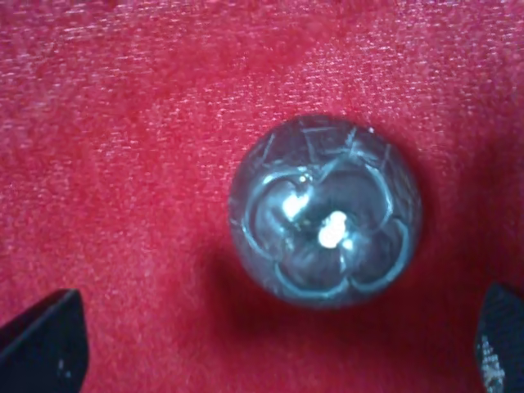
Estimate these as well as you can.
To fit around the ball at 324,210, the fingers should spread 5.6 cm.
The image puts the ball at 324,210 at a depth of 13.5 cm.
